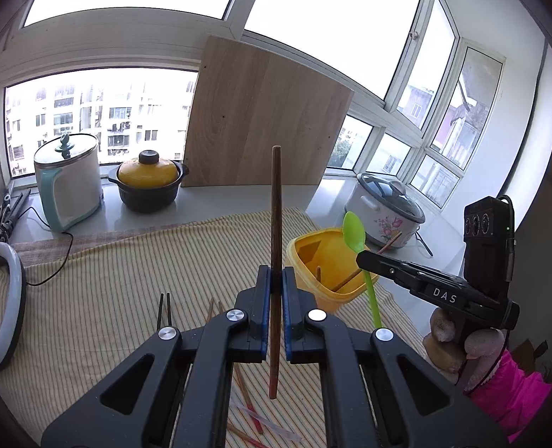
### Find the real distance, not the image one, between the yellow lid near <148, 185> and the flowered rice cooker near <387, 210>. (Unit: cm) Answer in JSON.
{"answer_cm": 60.3}

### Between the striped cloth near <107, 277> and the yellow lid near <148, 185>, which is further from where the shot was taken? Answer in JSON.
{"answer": "yellow lid"}

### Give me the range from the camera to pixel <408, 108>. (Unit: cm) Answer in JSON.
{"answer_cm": 106.0}

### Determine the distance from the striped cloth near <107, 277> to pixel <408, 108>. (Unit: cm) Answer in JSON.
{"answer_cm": 159.8}

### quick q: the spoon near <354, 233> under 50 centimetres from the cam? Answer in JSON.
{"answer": true}

